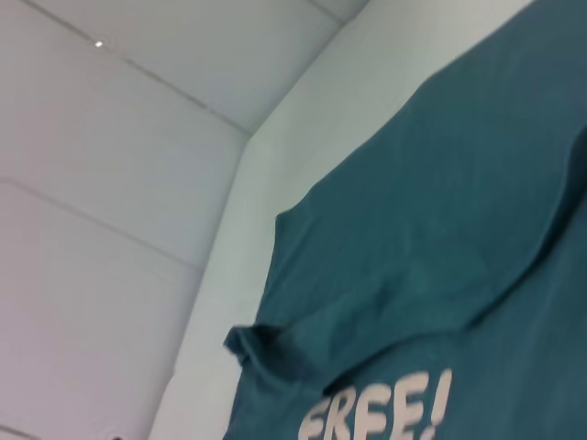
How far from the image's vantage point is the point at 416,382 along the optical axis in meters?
0.387

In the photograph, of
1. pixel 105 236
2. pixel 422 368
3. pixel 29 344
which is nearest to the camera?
pixel 422 368

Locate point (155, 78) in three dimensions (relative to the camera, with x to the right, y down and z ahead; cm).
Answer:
(-30.5, -30.5, 118.4)

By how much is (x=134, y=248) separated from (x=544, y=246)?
2.750ft

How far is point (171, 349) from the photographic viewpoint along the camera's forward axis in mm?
995

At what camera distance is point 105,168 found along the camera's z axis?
1074 mm

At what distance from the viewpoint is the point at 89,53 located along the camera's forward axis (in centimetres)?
112.9

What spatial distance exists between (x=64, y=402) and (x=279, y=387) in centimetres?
48.0

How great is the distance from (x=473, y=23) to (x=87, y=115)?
0.786 metres

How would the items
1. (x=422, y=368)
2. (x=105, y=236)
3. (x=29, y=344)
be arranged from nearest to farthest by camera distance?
(x=422, y=368) < (x=29, y=344) < (x=105, y=236)

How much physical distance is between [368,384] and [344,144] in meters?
0.377

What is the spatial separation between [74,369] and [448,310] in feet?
2.331

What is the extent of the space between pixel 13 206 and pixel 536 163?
2.865ft

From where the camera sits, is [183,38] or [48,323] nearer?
[48,323]

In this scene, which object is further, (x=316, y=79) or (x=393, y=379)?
(x=316, y=79)

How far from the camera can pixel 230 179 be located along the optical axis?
121.7 cm

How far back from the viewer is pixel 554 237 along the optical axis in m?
0.340

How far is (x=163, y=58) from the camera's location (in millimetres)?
1141

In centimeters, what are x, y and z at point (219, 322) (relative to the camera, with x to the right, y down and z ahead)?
(-12.2, 15.4, 85.5)

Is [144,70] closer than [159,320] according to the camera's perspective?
No

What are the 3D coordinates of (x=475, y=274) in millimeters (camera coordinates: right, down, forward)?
(122, 36, 387)

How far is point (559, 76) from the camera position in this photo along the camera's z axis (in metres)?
0.408

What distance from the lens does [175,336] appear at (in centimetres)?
101.0
